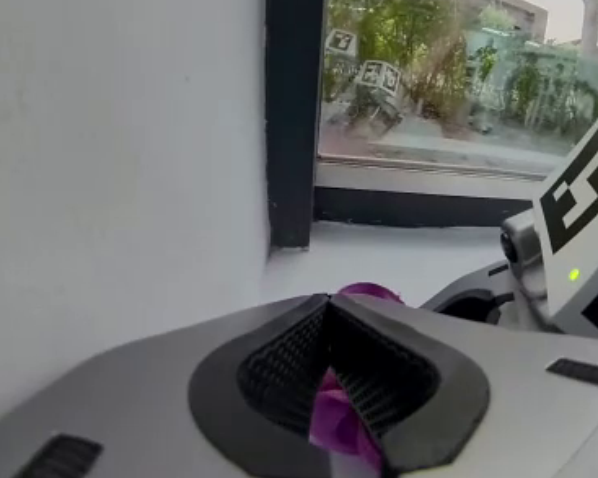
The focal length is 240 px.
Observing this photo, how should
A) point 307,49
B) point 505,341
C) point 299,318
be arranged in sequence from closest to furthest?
point 505,341
point 299,318
point 307,49

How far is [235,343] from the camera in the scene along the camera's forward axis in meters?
0.08

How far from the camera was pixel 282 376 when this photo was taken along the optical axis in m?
0.09

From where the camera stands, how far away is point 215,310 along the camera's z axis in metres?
0.14

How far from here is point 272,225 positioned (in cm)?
25.8

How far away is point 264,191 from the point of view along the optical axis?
0.22 m

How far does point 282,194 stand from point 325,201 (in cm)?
7.3

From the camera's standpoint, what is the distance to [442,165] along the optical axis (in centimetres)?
32.7

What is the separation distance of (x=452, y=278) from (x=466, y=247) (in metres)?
0.06

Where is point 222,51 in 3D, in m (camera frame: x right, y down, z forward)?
(-0.040, -0.088, 0.095)

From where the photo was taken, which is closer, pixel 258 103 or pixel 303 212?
pixel 258 103

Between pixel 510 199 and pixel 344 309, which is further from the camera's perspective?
pixel 510 199

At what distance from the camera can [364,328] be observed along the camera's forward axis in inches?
3.48

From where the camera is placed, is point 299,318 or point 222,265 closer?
point 299,318

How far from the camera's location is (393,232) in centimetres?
29.8

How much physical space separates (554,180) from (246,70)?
7.25 inches

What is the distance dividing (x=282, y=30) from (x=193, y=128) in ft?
0.38

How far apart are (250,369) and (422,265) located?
24.2cm

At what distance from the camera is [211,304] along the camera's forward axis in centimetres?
13.2

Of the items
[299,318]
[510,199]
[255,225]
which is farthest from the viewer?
[510,199]

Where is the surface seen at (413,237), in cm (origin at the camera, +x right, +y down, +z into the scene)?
(14.1, 0.2, 29.1)

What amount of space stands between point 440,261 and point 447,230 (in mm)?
61

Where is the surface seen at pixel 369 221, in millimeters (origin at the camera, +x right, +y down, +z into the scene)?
(87, -21, 301)
